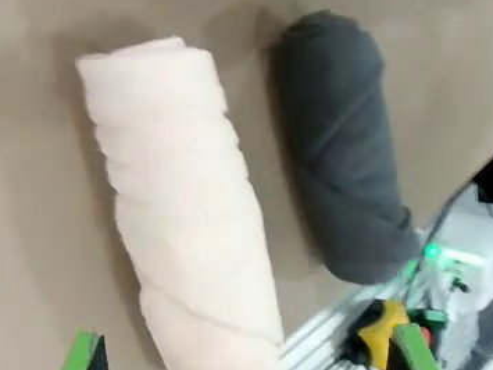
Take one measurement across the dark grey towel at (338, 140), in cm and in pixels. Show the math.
True size ≈ 21.0 cm
Opposite edges: (314, 12), (366, 284)
Size in pixels = √((366 - 314)² + (284 - 12)²) = 277 px
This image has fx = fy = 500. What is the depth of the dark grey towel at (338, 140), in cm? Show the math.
Depth = focal length · true size / size in pixels = 500 · 21.0 / 277 = 37.9 cm
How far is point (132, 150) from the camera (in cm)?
24.5
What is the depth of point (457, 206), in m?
0.88
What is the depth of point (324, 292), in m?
0.43
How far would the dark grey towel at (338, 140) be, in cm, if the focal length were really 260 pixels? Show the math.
Depth = focal length · true size / size in pixels = 260 · 21.0 / 277 = 19.7 cm
